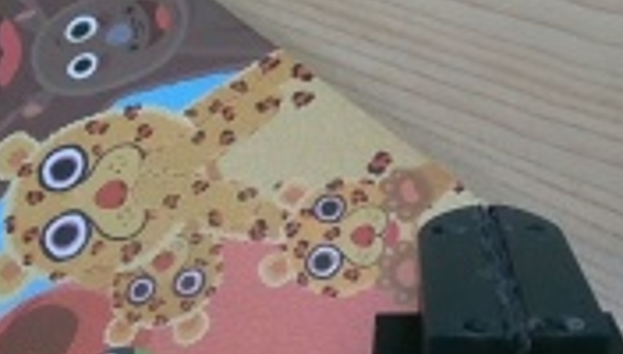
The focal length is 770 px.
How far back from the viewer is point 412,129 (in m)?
0.15

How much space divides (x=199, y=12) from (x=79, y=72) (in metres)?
0.02

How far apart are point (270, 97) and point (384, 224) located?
3.3 cm

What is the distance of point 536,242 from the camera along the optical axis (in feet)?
0.28

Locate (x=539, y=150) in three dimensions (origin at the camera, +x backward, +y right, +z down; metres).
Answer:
(-0.138, 0.042, -0.005)

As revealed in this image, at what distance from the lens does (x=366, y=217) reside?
0.12m

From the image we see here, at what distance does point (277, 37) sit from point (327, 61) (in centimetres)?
1.4

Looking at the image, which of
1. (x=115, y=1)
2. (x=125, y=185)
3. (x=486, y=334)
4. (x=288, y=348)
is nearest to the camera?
(x=486, y=334)

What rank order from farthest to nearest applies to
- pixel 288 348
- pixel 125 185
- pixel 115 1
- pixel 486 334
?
1. pixel 115 1
2. pixel 125 185
3. pixel 288 348
4. pixel 486 334

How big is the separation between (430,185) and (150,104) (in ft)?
0.18

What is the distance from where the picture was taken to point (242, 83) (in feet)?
0.45

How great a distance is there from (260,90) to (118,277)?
3.9 cm

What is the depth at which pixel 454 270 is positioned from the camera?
3.29 inches

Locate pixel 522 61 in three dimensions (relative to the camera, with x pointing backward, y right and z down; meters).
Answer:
(-0.150, 0.042, -0.023)

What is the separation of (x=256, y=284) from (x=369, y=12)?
0.08m

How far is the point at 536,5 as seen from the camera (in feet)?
0.51

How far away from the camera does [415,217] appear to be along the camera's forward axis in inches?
4.27

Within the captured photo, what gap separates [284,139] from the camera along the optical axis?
0.13m

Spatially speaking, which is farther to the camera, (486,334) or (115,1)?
(115,1)

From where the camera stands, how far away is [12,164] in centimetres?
14.0

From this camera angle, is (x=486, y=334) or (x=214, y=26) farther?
(x=214, y=26)

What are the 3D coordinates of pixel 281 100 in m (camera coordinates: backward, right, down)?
(-0.132, -0.005, -0.013)

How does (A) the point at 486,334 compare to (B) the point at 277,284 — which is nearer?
(A) the point at 486,334
